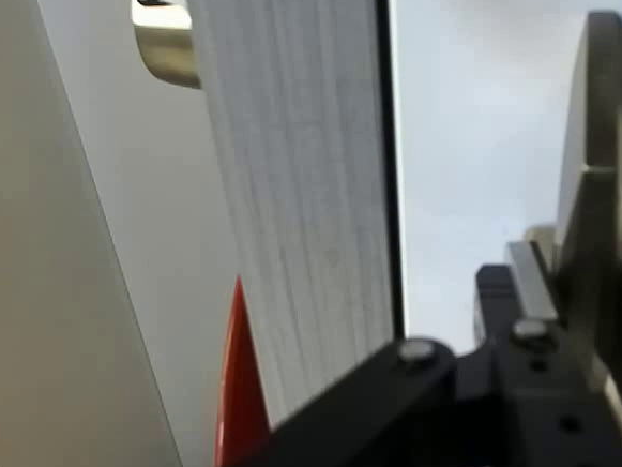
The z-distance from the camera to point (408, 14) is 14.8 centimeters.
The depth of point (609, 286) is 14.3 centimeters.
The z-distance from the camera to point (317, 125) is 16.7 centimeters.
Of point (415, 381) and point (41, 66), the one farther from the camera is point (41, 66).
